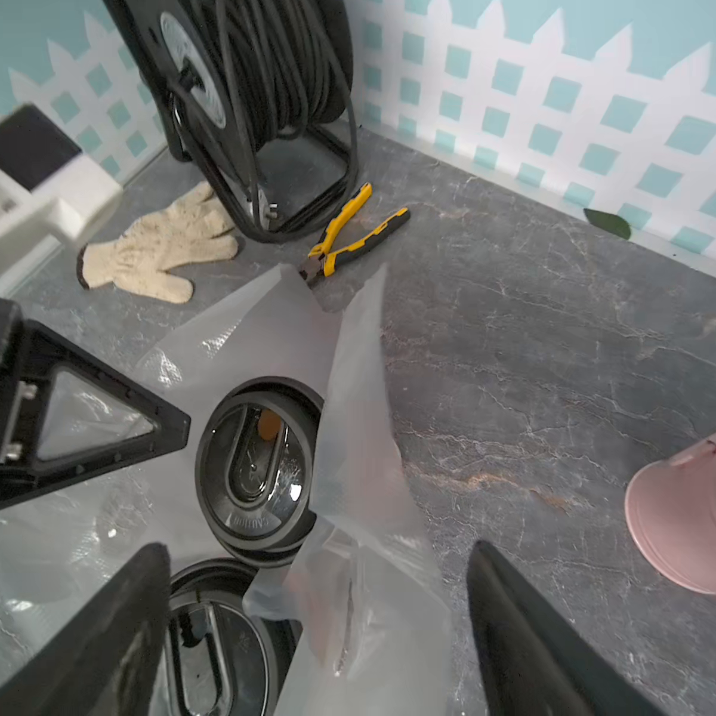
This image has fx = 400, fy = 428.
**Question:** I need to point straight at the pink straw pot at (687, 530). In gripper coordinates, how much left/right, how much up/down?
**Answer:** You'd move 24.3 centimetres right and 13.2 centimetres down.

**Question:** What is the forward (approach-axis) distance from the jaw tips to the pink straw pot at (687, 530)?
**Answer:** Roughly 12.6 centimetres.

